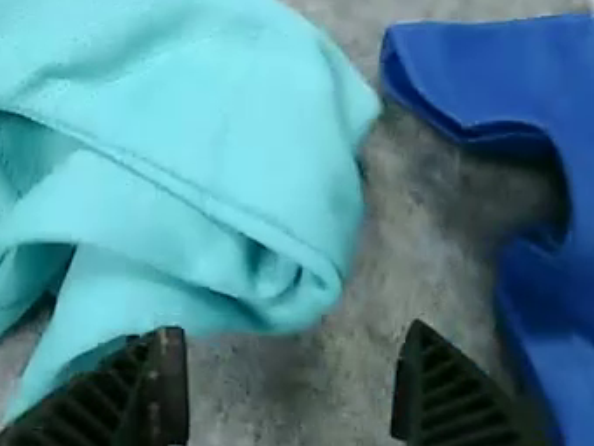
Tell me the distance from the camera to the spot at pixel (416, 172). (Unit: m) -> 0.226 m
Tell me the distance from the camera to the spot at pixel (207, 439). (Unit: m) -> 0.203 m
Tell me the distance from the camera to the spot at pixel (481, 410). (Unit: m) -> 0.110 m
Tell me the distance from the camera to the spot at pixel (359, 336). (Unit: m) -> 0.216 m
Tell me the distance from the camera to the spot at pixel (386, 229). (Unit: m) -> 0.221 m
